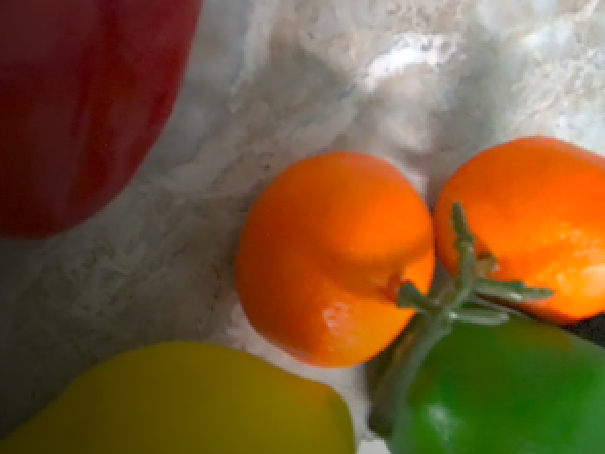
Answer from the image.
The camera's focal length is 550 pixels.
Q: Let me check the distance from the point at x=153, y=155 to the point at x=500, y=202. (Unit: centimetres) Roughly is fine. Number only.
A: 8
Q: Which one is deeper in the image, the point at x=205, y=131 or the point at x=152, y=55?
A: point at x=205, y=131
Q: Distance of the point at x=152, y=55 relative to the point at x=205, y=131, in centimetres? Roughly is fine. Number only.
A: 5
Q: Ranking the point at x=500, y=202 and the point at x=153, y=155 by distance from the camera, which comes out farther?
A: point at x=500, y=202
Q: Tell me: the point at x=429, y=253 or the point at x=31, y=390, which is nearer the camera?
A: point at x=31, y=390
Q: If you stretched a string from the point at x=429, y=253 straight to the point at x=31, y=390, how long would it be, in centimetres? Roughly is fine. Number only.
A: 8
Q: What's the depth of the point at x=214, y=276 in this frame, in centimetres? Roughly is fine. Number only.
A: 12
